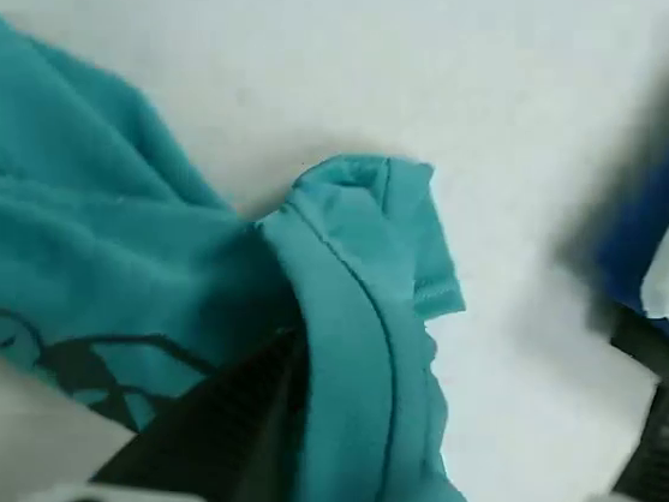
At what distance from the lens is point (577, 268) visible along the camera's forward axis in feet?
0.744

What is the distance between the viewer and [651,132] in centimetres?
23.4

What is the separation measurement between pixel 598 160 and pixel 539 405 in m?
0.106

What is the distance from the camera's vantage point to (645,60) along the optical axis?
0.780 ft

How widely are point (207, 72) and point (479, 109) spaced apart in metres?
0.116

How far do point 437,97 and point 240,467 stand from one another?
185mm

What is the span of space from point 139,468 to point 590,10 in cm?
25.2

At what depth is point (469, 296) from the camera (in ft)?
0.735

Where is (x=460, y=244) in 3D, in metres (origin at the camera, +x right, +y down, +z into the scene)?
(0.052, -0.003, 0.226)

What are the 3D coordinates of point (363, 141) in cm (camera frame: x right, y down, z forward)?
(1.2, -4.6, 22.9)

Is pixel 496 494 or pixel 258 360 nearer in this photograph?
pixel 258 360

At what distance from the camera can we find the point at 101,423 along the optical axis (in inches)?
8.42

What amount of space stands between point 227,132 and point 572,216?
0.148 metres

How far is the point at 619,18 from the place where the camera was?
23.9cm

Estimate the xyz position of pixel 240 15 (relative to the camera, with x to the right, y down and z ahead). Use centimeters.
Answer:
(-4.0, -10.0, 23.2)

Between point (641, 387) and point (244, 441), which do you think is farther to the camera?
point (641, 387)

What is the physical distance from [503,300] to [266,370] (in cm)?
14.1

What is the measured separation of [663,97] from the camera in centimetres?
23.6

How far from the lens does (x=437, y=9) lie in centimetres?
23.6

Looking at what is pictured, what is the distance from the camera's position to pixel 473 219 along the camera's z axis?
0.746 ft

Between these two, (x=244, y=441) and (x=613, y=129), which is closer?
(x=244, y=441)
